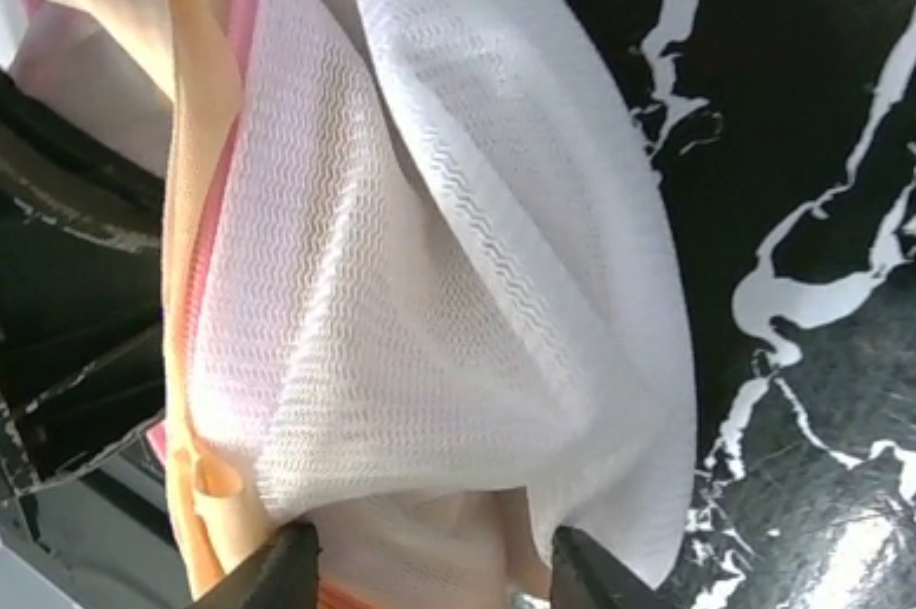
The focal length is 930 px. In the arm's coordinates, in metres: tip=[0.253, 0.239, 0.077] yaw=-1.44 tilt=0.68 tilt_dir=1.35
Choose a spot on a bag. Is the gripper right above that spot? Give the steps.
Bag: at (426, 319)
Going straight down, the gripper lands at: (428, 543)
Gap right in the image ≈ -0.002 m
Gap up in the image ≈ 0.040 m
Image right, in the arm's axes = (cos(yaw), sin(yaw)) = (cos(-1.44), sin(-1.44)) = (0.130, -0.991)
Image up, in the arm's axes = (-sin(yaw), cos(yaw)) = (0.991, 0.130)
Move = gap right × image right + gap up × image up = -0.002 × (0.130, -0.991) + 0.040 × (0.991, 0.130) = (0.039, 0.007) m
Goal = tip + move = (0.253, 0.239) + (0.039, 0.007) = (0.292, 0.246) m
Length of the move = √(0.039² + 0.007²) = 0.040 m
Lined up (within 0.02 m)? 0.040 ≥ 0.02, so no
